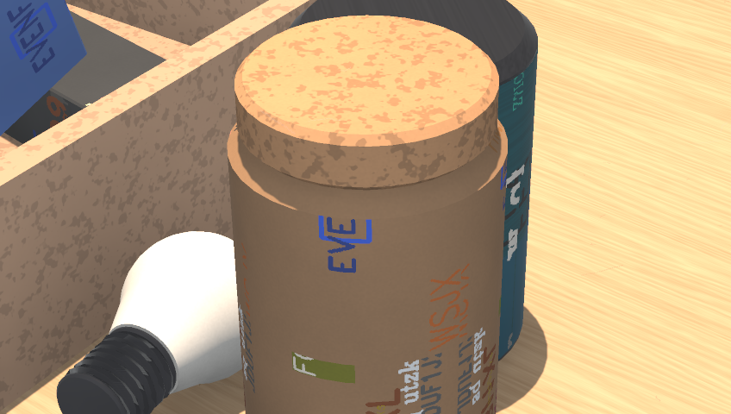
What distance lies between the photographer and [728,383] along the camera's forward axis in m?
0.49

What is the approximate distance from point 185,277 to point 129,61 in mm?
153

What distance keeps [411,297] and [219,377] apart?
0.12 m

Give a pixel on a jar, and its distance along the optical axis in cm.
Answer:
[368,220], 36.4 cm

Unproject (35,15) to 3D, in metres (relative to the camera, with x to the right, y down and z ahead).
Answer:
(-0.104, -0.061, 0.496)

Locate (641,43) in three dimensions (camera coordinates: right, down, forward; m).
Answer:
(0.121, -0.071, 0.685)

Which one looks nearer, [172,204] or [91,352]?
[91,352]

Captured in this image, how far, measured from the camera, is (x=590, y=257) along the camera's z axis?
55.0 cm

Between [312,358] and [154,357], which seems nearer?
[312,358]

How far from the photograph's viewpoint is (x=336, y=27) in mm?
402

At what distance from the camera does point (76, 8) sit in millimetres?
713

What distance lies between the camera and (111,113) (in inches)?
19.21

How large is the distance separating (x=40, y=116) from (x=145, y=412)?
17.8cm

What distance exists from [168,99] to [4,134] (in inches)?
5.49

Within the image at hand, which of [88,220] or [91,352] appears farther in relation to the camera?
[88,220]

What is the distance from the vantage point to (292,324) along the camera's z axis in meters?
0.39

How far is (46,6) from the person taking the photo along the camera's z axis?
498 millimetres

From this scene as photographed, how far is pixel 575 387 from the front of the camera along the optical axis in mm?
491
